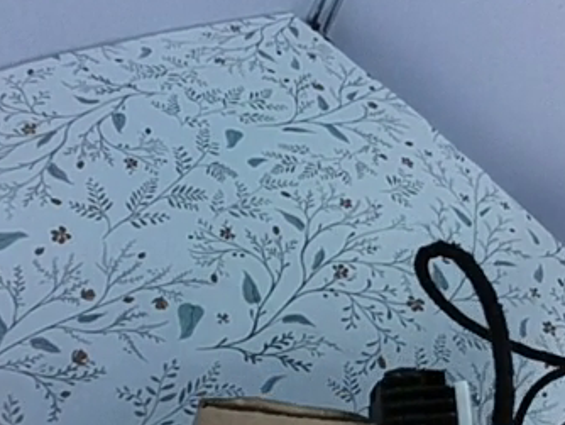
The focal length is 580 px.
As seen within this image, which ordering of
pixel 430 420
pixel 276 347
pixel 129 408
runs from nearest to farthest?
pixel 430 420, pixel 129 408, pixel 276 347

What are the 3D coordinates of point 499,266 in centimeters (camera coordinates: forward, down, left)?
(58.7, 5.7, -23.3)

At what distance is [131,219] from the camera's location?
47.7cm

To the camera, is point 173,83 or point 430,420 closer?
point 430,420

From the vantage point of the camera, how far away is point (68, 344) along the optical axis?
1.256 ft

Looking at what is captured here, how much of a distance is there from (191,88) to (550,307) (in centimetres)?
46.0

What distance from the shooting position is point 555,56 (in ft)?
2.132

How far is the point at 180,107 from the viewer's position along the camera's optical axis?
1.962 ft

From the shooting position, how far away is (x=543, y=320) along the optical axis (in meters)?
0.550

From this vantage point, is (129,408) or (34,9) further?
(34,9)

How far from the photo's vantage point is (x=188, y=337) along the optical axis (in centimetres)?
41.8

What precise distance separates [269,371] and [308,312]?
7.0 cm

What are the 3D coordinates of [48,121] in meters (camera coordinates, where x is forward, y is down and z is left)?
(0.526, -0.089, 0.227)

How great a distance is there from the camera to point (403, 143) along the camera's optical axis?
2.253 ft

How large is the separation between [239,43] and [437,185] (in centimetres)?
31.1

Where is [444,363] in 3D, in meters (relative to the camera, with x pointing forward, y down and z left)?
(0.475, 0.131, -0.139)

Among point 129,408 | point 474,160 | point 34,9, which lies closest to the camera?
point 129,408

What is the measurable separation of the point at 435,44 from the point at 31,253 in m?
0.597

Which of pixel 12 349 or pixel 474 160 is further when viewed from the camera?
pixel 474 160

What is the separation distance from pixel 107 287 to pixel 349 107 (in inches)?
15.65

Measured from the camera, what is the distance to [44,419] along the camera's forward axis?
341 mm

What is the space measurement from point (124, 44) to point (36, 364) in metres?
0.413

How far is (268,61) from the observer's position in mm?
717
